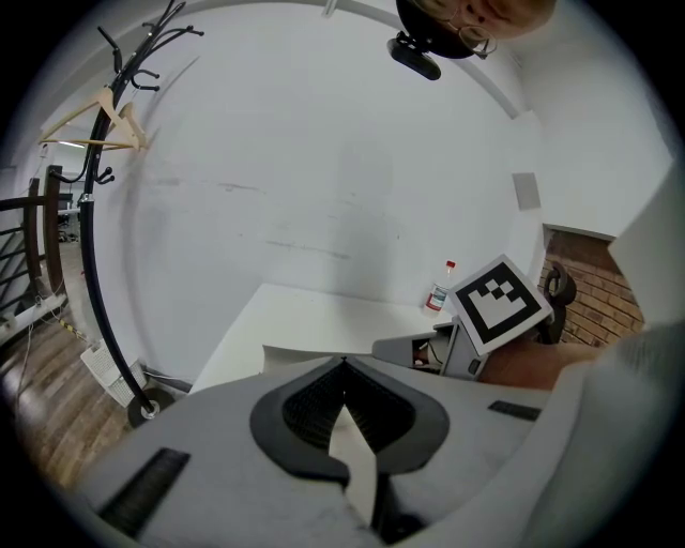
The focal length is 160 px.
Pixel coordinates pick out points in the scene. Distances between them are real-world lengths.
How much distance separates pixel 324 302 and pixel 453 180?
0.723 m

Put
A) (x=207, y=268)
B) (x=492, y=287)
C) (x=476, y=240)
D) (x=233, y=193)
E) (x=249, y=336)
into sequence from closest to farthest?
(x=492, y=287), (x=249, y=336), (x=233, y=193), (x=207, y=268), (x=476, y=240)

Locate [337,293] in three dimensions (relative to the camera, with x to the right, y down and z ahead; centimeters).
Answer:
(-1.7, 7.5, 58.6)

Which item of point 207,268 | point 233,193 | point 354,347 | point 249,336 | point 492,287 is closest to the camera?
point 492,287

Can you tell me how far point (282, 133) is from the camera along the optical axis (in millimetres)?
410

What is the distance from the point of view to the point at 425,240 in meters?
0.600

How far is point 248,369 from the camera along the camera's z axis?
19.9cm

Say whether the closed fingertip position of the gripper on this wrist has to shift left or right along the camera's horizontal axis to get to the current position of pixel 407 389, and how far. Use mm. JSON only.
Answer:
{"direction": "right", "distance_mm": 22}

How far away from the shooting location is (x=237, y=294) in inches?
20.30

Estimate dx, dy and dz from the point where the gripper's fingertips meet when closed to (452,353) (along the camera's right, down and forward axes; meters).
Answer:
(0.083, 0.014, 0.001)

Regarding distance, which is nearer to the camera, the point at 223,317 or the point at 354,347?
the point at 354,347

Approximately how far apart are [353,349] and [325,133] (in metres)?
0.639

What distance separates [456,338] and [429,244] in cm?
58.5

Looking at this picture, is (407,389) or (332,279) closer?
(407,389)

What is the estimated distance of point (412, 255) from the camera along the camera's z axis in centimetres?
60.6

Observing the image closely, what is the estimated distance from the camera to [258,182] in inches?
17.41

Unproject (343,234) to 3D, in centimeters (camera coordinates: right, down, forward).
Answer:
(0.2, -13.0, 53.7)

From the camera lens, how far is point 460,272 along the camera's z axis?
680 mm

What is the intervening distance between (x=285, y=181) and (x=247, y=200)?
0.136 m

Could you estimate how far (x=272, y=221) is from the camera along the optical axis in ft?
1.585

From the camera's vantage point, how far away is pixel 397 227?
1.855 ft

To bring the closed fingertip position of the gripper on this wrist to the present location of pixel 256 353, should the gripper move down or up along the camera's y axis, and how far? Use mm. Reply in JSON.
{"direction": "down", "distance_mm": 82}

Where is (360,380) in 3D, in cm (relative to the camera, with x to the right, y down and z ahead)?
(1.0, 6.3, 8.5)

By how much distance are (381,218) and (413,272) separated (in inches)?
10.02

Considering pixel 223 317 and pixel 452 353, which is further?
pixel 223 317

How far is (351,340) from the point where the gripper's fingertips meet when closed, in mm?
256

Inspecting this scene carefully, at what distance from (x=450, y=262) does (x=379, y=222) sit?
0.309m
